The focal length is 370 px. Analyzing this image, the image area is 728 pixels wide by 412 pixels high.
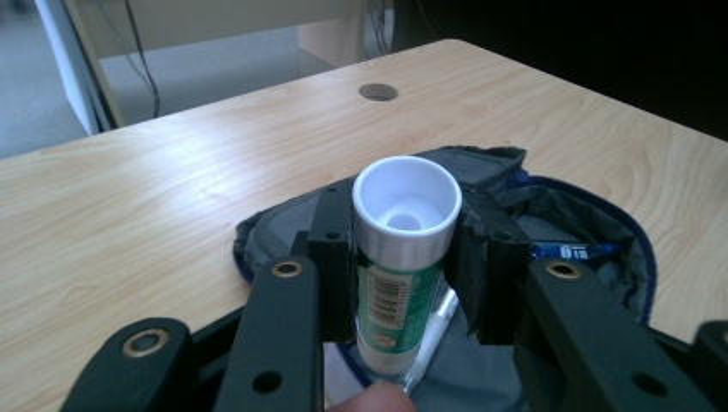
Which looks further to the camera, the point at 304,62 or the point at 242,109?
the point at 304,62

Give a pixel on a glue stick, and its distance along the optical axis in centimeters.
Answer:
[399, 249], 8.9 centimeters

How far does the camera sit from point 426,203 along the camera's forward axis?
0.107 metres

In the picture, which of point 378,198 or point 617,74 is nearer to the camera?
point 378,198

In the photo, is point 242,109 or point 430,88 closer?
point 242,109

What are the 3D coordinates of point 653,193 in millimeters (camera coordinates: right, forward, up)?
(271, 346, 12)

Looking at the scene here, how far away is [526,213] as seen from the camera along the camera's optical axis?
0.296 meters

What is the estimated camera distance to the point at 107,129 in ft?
4.780

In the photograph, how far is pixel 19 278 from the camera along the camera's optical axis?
235 mm

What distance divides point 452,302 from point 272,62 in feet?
6.833

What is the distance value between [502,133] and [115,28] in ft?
4.667

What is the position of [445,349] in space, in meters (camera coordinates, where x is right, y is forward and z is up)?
(0.046, 0.209, -0.081)

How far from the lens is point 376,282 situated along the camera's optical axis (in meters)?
0.100

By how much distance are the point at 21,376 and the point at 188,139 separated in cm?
22.9

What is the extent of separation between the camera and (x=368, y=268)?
9.8 cm

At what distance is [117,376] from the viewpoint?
53mm

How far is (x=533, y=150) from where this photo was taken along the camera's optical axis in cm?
38.5

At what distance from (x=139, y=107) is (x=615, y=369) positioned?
187.4cm
